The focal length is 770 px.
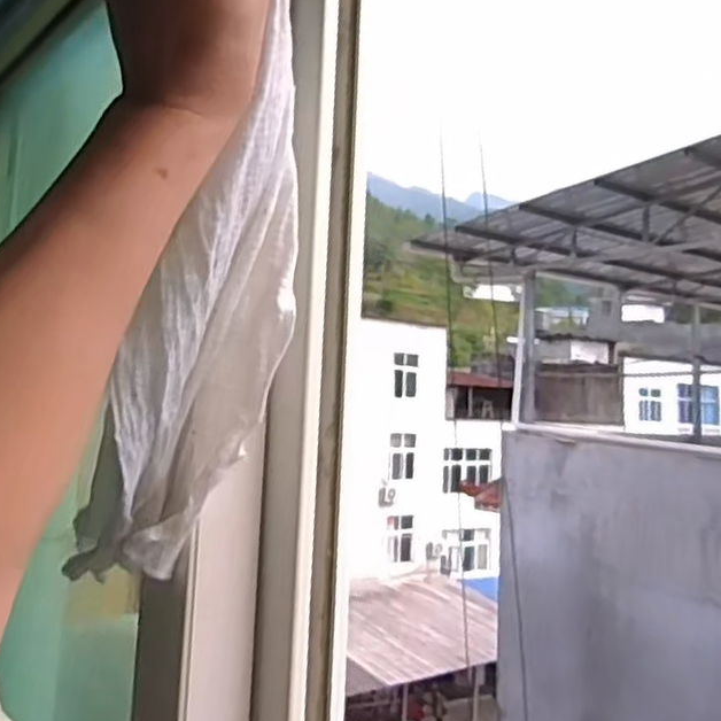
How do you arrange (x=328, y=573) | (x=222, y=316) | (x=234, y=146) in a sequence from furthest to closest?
(x=328, y=573) → (x=222, y=316) → (x=234, y=146)

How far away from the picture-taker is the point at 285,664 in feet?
1.31

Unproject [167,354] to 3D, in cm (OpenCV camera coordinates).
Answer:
(-9.0, -0.3, 34.4)

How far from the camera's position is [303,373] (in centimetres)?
40.1

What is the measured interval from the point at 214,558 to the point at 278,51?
0.25 meters

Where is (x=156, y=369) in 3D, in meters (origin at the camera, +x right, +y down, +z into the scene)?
(-0.095, 0.004, 0.346)

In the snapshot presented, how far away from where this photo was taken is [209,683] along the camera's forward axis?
396mm

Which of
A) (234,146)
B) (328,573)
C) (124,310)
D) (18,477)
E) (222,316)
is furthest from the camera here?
(328,573)

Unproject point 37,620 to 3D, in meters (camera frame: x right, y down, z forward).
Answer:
(-0.516, 0.409, 1.199)

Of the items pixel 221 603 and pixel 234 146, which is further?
pixel 221 603

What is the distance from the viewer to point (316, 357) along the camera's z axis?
402mm

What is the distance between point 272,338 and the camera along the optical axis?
372 millimetres

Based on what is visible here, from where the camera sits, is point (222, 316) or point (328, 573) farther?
point (328, 573)

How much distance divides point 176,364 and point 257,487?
9.3 cm

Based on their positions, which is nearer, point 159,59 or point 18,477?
point 18,477

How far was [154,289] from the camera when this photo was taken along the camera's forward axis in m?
0.34

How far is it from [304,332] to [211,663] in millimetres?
172

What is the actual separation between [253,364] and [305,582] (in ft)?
0.37

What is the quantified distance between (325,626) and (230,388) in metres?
0.14

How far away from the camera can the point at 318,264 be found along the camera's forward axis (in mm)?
403

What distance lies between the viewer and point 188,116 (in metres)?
0.29

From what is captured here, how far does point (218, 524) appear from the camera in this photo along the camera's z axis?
39.2 centimetres

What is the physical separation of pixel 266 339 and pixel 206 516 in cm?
9.4
